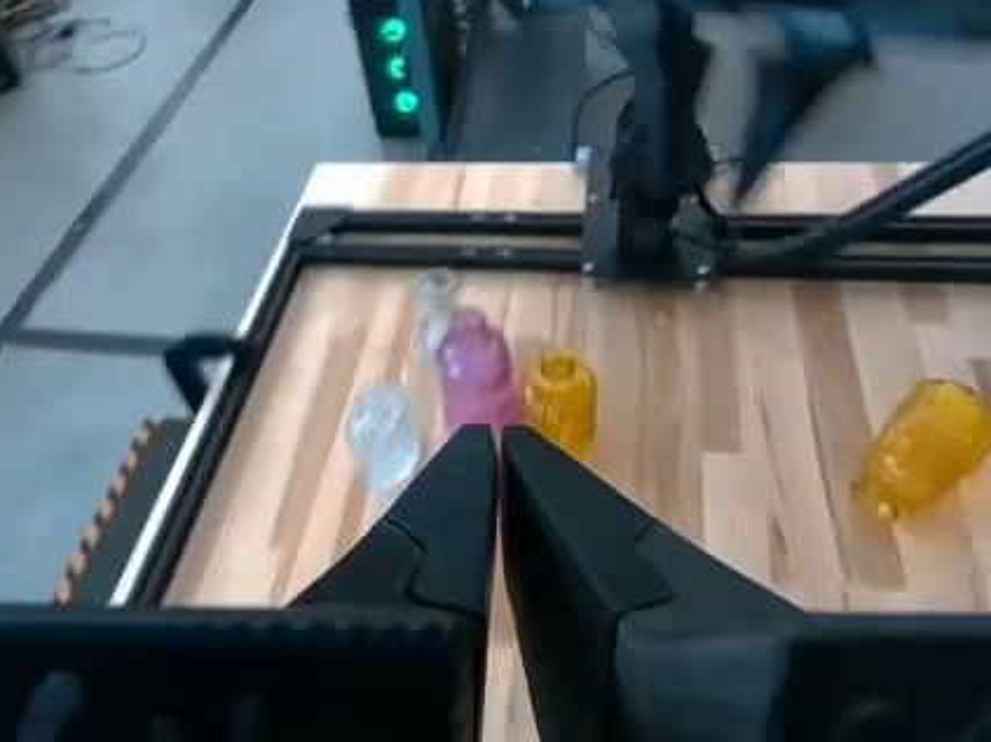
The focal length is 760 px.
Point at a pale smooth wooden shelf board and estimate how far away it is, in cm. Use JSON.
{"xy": [760, 371], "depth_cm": 66.0}
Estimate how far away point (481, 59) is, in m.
2.573
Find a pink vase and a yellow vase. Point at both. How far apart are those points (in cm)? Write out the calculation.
Pink vase: at (479, 382), depth ≈ 60.0 cm
Yellow vase: at (935, 441), depth ≈ 51.1 cm
Offset in the image plane ≈ 30.8 cm
Depth offset = 60.0 - 51.1 = 8.9 cm
Total distance = √(offset in the image plane² + depth offset²) = √(30.8² + 8.9²) = 32.1 cm
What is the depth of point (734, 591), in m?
0.062
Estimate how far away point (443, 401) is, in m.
0.641
